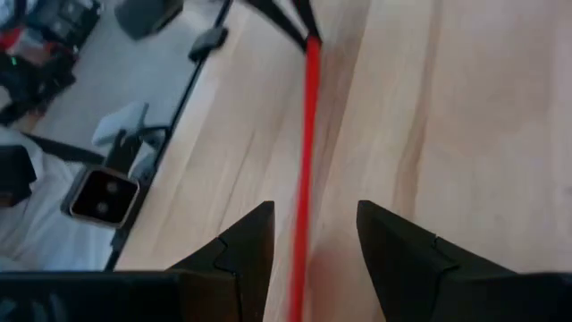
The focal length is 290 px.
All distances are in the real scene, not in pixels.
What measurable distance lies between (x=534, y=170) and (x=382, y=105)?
0.07 meters

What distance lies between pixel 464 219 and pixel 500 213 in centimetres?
1.2

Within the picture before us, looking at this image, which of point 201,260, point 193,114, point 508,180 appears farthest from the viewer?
point 193,114

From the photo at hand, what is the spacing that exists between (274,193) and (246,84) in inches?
4.52

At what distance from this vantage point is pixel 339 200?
0.15m

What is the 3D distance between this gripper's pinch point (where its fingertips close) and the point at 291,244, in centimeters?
5.3

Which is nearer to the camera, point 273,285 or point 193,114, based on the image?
point 273,285

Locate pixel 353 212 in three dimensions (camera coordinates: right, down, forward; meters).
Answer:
(0.033, 0.024, 0.143)

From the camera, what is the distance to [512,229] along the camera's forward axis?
105 mm

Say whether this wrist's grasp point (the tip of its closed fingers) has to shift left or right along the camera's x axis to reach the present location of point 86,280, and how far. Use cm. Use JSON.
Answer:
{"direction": "left", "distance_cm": 3.5}

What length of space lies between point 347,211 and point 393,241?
0.07m

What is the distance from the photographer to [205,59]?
31.8 centimetres

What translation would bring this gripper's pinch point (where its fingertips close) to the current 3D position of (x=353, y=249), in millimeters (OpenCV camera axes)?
(20, 22, 26)

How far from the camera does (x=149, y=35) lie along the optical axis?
172 mm

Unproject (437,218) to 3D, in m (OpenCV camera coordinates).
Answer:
(0.063, 0.023, 0.120)

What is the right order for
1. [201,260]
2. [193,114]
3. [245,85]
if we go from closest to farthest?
[201,260]
[245,85]
[193,114]

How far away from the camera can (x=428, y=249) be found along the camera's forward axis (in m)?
0.07

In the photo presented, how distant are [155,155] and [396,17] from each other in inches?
9.63

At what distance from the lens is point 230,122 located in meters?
0.24

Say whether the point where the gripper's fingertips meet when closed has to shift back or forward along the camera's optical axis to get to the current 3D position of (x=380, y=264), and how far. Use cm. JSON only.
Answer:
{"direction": "back", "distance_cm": 2.4}

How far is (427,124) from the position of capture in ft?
0.46

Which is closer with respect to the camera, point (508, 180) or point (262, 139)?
point (508, 180)

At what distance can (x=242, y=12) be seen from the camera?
1.028ft

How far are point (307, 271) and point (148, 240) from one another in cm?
15.3

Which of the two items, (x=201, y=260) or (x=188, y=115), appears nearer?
(x=201, y=260)

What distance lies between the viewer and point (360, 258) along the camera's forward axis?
0.13 m

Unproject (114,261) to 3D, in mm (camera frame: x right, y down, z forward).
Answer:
(-152, 87, 253)
